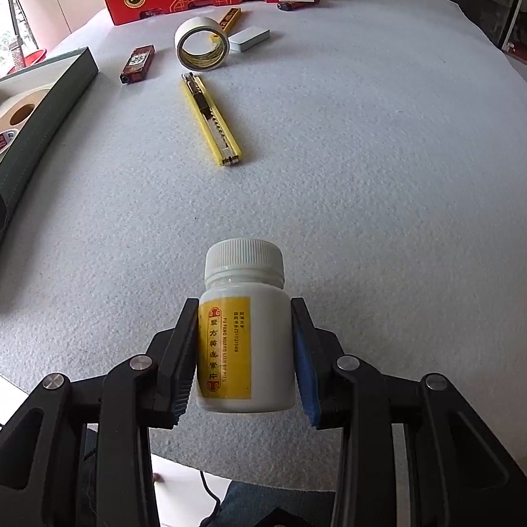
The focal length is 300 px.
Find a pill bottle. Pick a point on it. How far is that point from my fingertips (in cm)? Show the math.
Where the fingertips would meet: pixel (248, 312), depth ≈ 12.9 cm
Pill bottle: pixel (246, 330), depth ≈ 8.9 cm
Forward = object depth - fingertip depth = 8.9 - 12.9 = -4.0 cm
Right of the fingertips ≈ -0.1 cm
Down from the fingertips ≈ -0.5 cm
Total distance = √(forward² + right² + down²) = √((-4.0)² + (-0.1)² + (-0.5)²) = 4.0 cm
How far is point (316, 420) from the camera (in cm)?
6.5
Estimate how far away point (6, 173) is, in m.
0.17
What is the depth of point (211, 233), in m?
0.16
